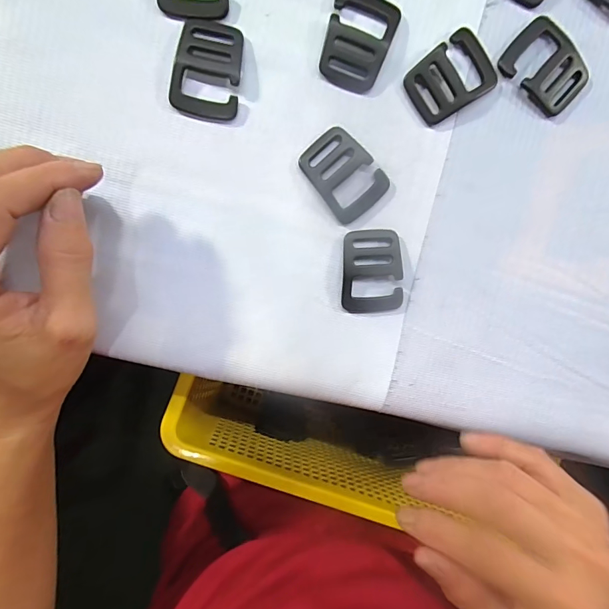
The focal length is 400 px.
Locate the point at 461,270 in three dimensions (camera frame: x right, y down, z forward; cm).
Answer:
(8.6, -1.8, 21.9)

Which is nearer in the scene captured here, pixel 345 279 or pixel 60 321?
pixel 60 321

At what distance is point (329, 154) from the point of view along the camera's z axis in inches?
7.96

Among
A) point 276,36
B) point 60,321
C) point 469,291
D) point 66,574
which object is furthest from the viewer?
point 66,574

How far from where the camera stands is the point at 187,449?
291 millimetres

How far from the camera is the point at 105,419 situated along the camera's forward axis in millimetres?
535

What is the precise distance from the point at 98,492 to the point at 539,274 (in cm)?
56.6

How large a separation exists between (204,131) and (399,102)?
0.328 ft

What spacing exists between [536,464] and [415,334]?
90mm

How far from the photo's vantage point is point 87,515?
510 millimetres

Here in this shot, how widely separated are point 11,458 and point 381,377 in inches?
7.38

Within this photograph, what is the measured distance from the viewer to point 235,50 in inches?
7.53

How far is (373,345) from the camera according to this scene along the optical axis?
0.222 metres

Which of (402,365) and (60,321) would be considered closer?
(60,321)

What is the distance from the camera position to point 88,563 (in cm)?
50.3

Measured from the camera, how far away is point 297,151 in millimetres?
204

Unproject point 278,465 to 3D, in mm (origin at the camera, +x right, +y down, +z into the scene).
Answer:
(-20, 126, 313)

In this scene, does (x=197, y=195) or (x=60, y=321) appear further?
(x=197, y=195)

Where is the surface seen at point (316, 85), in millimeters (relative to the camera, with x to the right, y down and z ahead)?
(6, -110, 200)

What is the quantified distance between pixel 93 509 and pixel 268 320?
0.469 metres

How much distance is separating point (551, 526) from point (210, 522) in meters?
0.253

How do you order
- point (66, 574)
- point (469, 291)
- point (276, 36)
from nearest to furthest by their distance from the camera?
point (276, 36) → point (469, 291) → point (66, 574)

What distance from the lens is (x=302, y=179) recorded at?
0.206 metres
